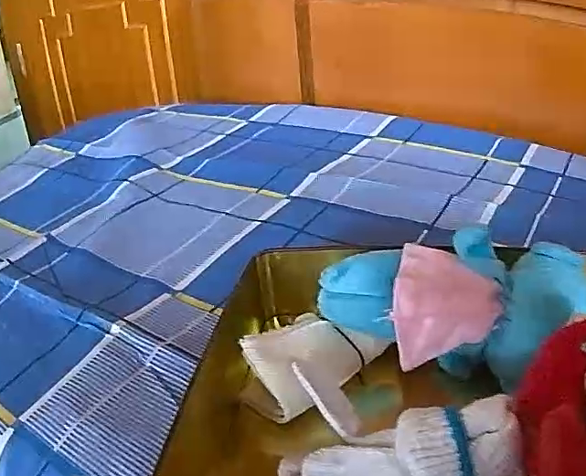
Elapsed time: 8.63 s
Report the point-to-point distance between pixel <231, 70> and the point seen at <580, 410>. Give it in centimetres. Estimated: 73.0 centimeters.
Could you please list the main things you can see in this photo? Bed, wooden panels, shiny tray, soft fabric items
Find out if the point seen at <580, 410> is farther than 10 centimeters from the camera
Yes or no? Yes
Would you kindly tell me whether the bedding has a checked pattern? Yes, the bedding has a checked pattern.
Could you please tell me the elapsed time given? 8.63 s
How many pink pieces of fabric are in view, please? One
What's the distance from my viewpoint to pixel <217, 294> in centimetres? Roughly 40.1 centimeters from the viewpoint.
Depth reading at pixel <81, 86> in centimetres? Looks like 161.3 centimeters.
